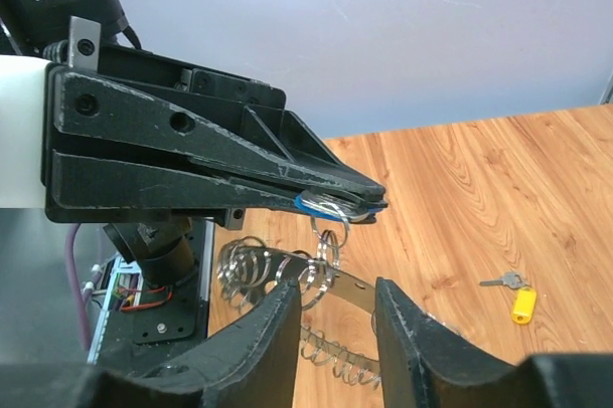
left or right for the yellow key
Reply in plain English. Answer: The yellow key? right.
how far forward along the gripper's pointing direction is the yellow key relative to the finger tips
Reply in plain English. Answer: Close to 17.9cm.
